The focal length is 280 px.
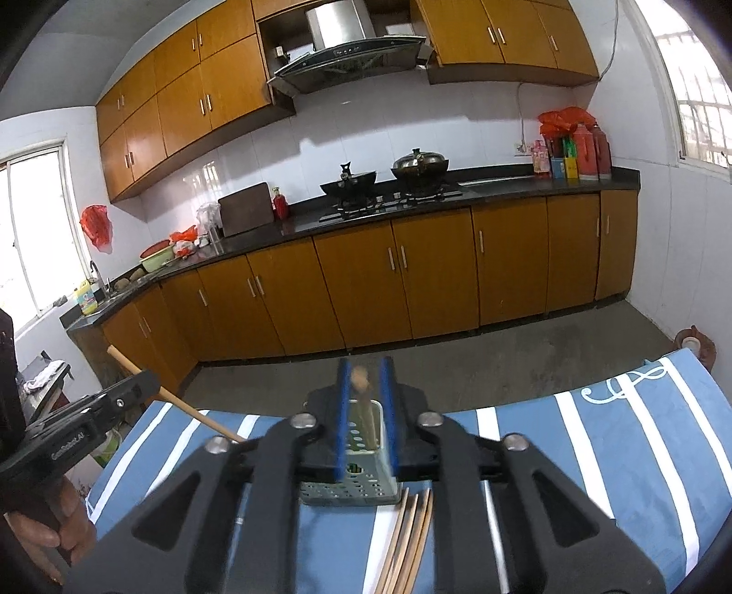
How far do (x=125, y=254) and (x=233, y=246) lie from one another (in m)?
1.25

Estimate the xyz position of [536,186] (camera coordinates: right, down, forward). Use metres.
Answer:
(0.911, -0.594, 1.206)

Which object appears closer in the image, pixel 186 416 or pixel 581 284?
pixel 186 416

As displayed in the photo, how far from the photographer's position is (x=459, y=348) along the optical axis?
146.6 cm

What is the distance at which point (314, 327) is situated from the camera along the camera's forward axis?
155.9 cm

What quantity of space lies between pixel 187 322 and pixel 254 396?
0.71 m

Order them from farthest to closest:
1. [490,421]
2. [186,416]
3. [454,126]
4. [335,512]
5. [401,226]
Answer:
[454,126] > [401,226] > [186,416] > [490,421] > [335,512]

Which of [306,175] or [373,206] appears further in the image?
[306,175]

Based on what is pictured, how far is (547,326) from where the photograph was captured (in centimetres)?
139.2

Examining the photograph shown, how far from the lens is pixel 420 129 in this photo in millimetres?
1534

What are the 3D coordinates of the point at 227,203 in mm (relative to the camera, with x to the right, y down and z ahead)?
(-995, -684, 1785)

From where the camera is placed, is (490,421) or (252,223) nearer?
(490,421)

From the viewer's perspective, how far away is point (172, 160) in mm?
1426

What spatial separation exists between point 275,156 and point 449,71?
1.25m

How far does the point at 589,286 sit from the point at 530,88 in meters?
1.40

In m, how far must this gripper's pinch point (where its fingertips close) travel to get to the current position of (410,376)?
1.31

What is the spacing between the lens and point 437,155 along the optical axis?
1.31 m

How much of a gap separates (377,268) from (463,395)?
28.72 inches

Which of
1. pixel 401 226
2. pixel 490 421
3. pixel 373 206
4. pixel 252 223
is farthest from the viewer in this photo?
pixel 252 223

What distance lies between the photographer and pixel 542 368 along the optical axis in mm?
1145

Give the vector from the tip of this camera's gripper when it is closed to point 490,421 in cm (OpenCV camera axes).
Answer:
(18.2, 14.3, 22.3)

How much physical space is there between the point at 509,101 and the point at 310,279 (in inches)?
68.98

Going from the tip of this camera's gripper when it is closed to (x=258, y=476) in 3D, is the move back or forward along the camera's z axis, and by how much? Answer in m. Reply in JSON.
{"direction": "back", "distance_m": 0.073}

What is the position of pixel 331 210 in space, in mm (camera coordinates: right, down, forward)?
(-199, -515, 1593)

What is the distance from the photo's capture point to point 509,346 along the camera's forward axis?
1355mm

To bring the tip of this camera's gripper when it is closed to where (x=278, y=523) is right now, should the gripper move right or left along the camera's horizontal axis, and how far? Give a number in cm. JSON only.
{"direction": "left", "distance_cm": 2.0}

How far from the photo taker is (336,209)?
5.249ft
